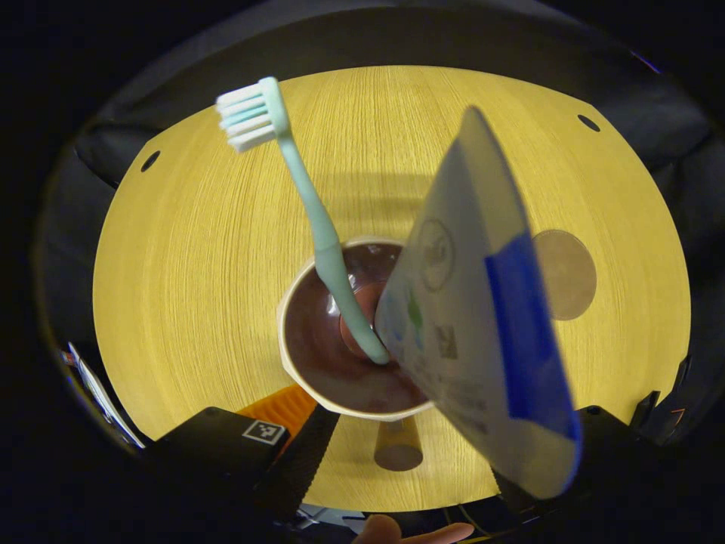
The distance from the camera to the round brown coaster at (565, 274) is 19.6 centimeters.
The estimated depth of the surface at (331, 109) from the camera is 28.6 centimeters.
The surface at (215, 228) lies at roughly 26.0 centimeters from the camera.
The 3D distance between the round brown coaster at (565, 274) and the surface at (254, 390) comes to 37.0 centimeters.
